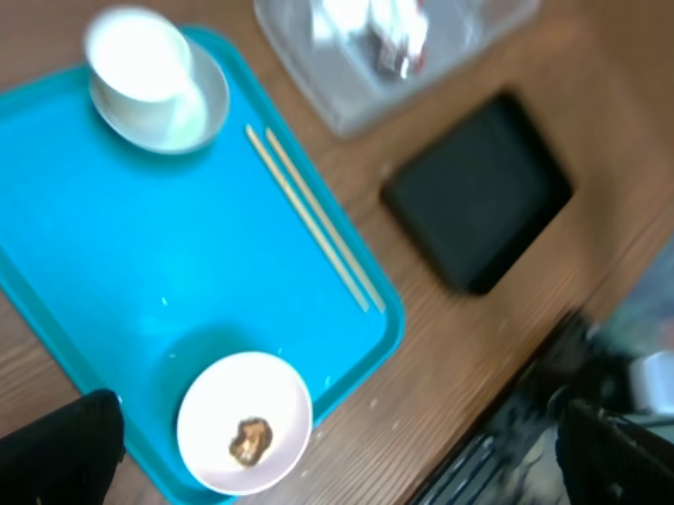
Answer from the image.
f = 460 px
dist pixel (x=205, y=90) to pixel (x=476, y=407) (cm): 47.9
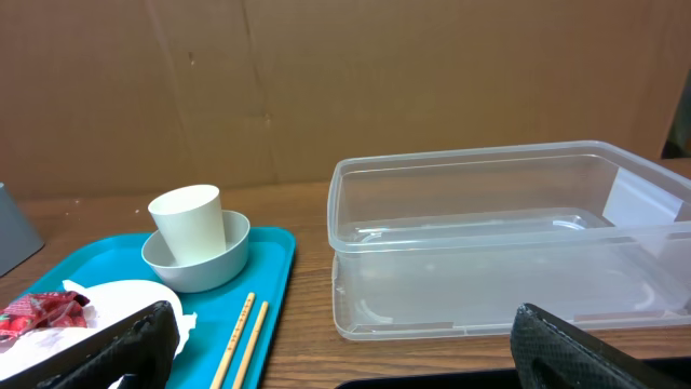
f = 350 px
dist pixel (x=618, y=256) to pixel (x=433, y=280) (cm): 14.3
